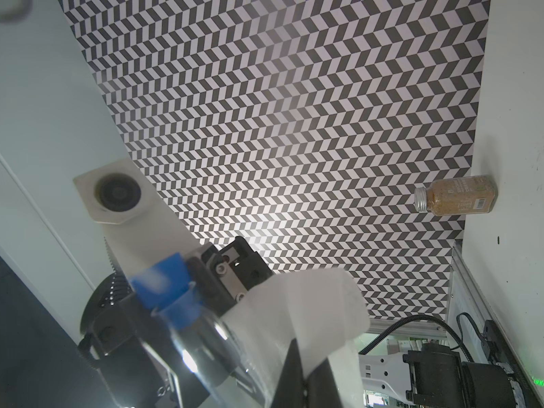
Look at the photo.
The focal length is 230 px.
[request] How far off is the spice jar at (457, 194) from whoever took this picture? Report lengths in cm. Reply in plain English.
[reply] Along the camera's viewing axis, the spice jar at (457, 194) is 35.0 cm out.
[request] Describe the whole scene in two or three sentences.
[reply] A view from a gripper looks over a surface with a black, white and grey zigzag pattern, with plain pale surfaces on either side. A small bottle with brownish contents lies near the right edge of the pattern, while robot hardware and cables show along the bottom. Something thin and white, like paper or cloth, is at the gripper's dark fingers.
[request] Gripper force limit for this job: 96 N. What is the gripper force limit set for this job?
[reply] 96 N
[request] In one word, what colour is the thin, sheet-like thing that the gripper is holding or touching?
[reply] White
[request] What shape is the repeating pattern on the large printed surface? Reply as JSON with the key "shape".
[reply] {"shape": "zigzag"}
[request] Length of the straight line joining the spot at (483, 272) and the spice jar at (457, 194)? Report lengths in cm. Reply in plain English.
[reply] The spice jar at (457, 194) lies at a distance from the spot at (483, 272) of about 17.2 cm.
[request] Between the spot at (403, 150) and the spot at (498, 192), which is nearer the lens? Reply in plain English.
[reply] In this photo, of the spot at (498, 192) and the spot at (403, 150), the one closer to the camera is the spot at (498, 192).
